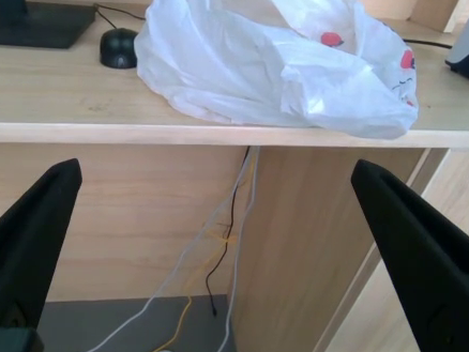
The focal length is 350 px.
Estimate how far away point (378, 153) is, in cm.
41.9
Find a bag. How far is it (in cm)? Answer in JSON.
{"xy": [280, 55], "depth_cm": 21.6}
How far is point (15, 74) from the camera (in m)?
0.355
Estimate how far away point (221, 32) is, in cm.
27.0
